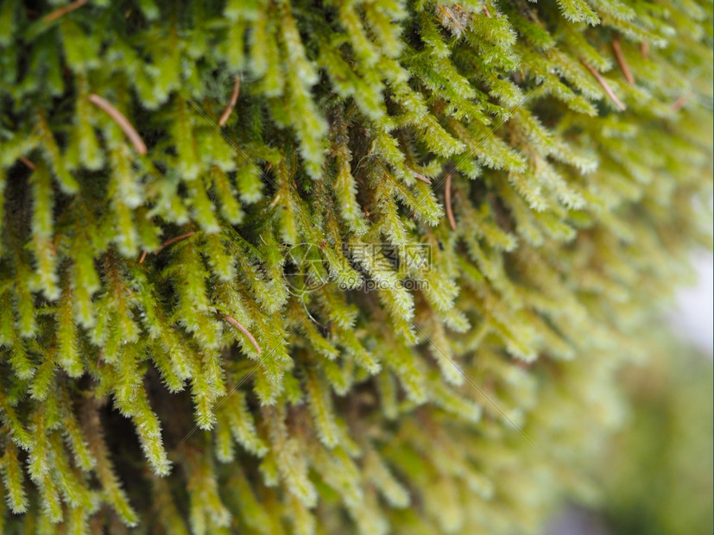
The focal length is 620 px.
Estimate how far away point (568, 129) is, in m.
0.14
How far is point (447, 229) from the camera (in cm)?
12.7
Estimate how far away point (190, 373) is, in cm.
10.6
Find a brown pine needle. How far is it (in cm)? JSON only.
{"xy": [120, 122], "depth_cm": 9.5}
